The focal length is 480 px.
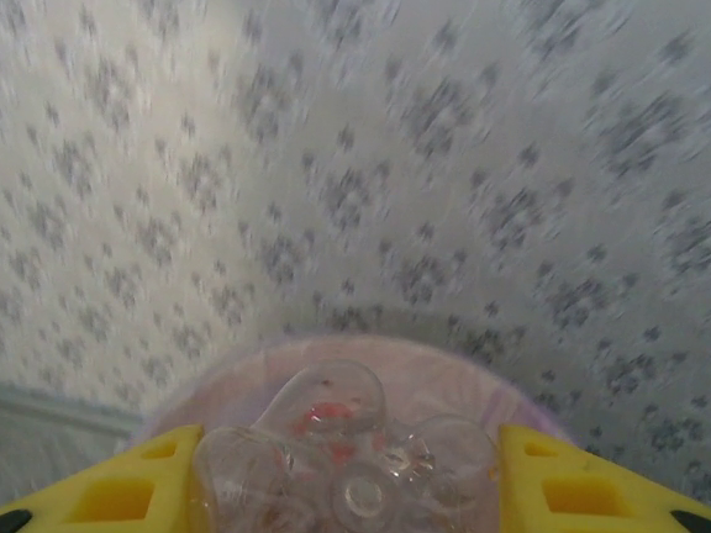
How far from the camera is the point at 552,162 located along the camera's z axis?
11.81 inches

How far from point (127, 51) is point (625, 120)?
314mm

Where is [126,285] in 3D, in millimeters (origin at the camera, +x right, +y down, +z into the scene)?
(-226, 19, 467)

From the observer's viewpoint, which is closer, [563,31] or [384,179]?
[563,31]

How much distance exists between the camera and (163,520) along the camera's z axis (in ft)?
0.20

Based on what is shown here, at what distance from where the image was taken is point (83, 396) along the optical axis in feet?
2.07

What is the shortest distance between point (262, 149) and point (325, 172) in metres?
0.05

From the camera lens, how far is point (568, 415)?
434 millimetres

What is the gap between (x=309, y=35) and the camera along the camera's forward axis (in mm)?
286

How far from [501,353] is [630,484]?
1.140 ft

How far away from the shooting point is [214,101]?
1.070ft

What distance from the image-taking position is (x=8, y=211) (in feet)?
1.45

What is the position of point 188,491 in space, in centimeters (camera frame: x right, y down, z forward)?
(-2.4, 3.2, 6.8)

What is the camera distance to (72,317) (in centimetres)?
52.4

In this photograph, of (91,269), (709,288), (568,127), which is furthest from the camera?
(91,269)

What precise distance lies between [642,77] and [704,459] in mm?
355

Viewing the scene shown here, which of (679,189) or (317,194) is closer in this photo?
(679,189)

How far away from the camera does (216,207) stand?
382 millimetres

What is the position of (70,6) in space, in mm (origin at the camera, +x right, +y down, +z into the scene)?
(-185, -169, 308)

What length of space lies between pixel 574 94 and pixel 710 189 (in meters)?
0.10

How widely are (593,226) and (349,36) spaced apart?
0.20 m

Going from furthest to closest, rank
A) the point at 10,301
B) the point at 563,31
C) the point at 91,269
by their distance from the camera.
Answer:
the point at 10,301, the point at 91,269, the point at 563,31
